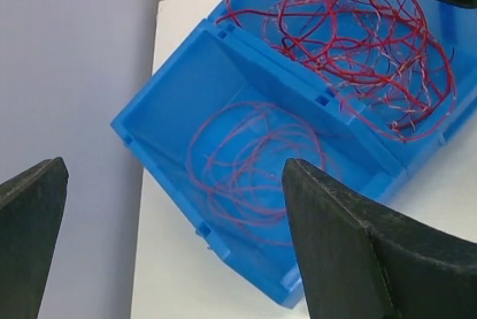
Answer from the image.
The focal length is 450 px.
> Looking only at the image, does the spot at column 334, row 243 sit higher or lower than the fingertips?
lower
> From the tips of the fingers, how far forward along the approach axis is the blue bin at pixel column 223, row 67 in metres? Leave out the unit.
0.278
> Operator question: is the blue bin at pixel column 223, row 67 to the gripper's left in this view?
no
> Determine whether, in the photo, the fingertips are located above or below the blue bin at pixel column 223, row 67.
below
